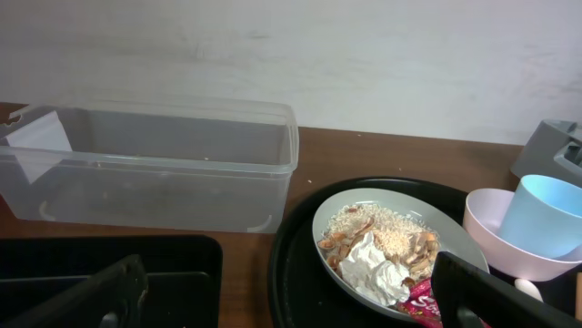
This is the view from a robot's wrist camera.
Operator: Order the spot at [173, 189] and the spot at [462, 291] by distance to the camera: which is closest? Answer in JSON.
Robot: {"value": "spot at [462, 291]"}
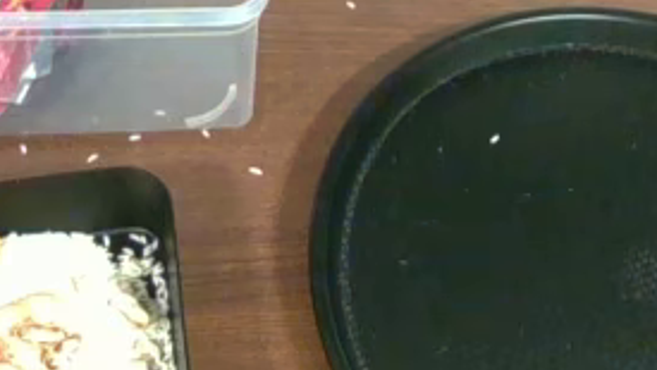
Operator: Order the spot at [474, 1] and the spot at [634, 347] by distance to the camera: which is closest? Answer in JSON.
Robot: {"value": "spot at [634, 347]"}
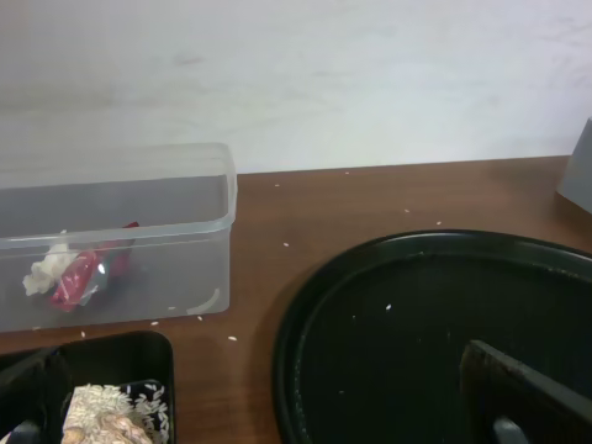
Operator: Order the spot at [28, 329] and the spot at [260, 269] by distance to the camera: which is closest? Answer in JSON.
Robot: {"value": "spot at [28, 329]"}
